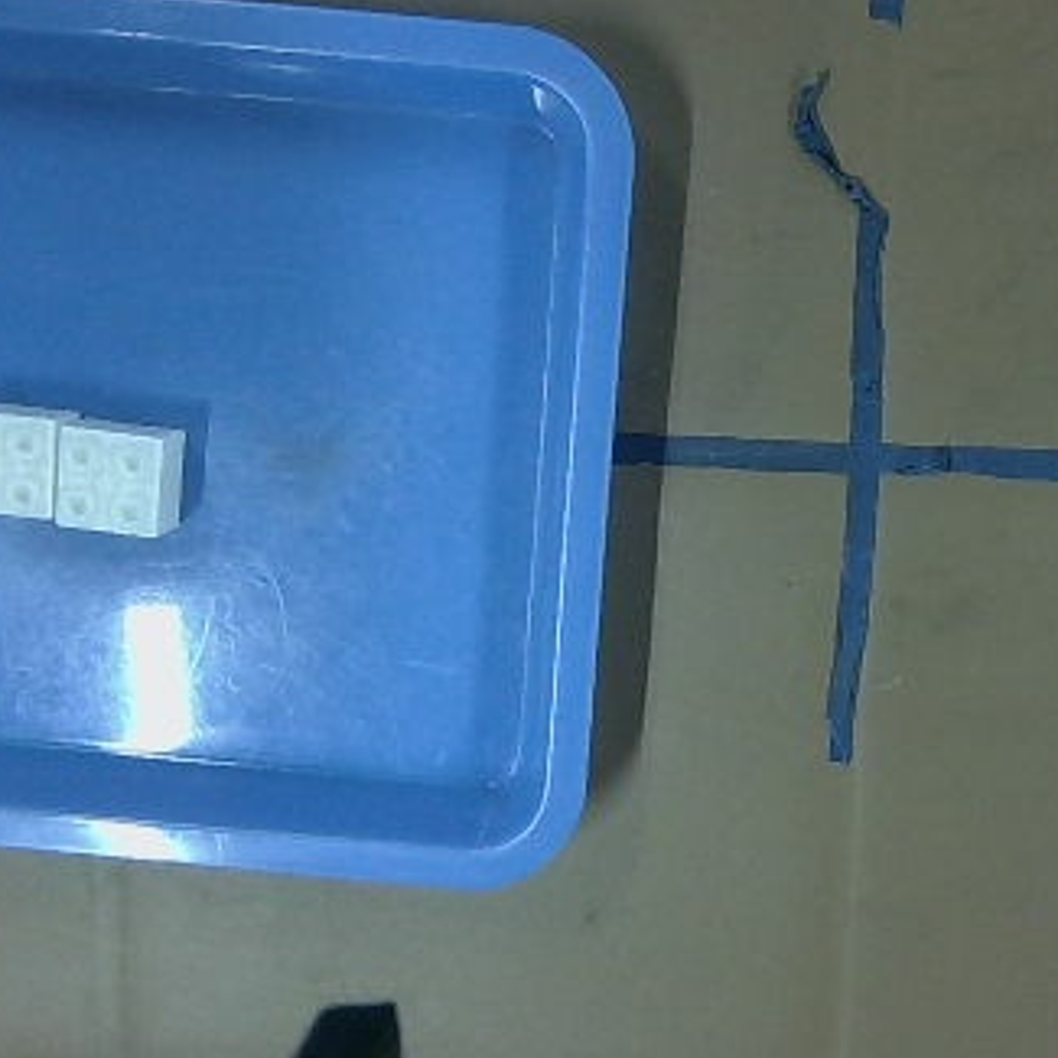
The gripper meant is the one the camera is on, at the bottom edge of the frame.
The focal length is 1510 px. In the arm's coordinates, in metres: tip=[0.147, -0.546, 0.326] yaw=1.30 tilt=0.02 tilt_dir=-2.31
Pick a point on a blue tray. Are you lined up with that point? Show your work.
Blue tray: at (314, 239)
Where the gripper would land: (802, 559)
Offset right in the image ≈ -0.151 m
Offset up in the image ≈ 0.106 m
Image right, in the arm's axes = (cos(yaw), sin(yaw)) = (cos(1.30), sin(1.30)) = (0.267, 0.964)
Image up, in the arm's axes = (-sin(yaw), cos(yaw)) = (-0.964, 0.267)
Move = offset right × image right + offset up × image up = -0.151 × (0.267, 0.964) + 0.106 × (-0.964, 0.267) = (-0.143, -0.117) m
Goal = tip + move = (0.147, -0.546) + (-0.143, -0.117) = (0.004, -0.663) m
Distance to move = √((-0.143)² + (-0.117)²) = 0.185 m
Lined up (within 0.02 m)? 0.185 ≥ 0.02, so no
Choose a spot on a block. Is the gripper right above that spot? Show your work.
Block: at (118, 470)
Where the gripper would land: (802, 559)
Offset right in the image ≈ -0.211 m
Offset up in the image ≈ 0.036 m
Image right, in the arm's axes = (cos(yaw), sin(yaw)) = (cos(1.30), sin(1.30)) = (0.267, 0.964)
Image up, in the arm's axes = (-sin(yaw), cos(yaw)) = (-0.964, 0.267)
Move = offset right × image right + offset up × image up = -0.211 × (0.267, 0.964) + 0.036 × (-0.964, 0.267) = (-0.091, -0.194) m
Goal = tip + move = (0.147, -0.546) + (-0.091, -0.194) = (0.056, -0.740) m
Distance to move = √((-0.091)² + (-0.194)²) = 0.214 m
Lined up (within 0.02 m)? 0.214 ≥ 0.02, so no
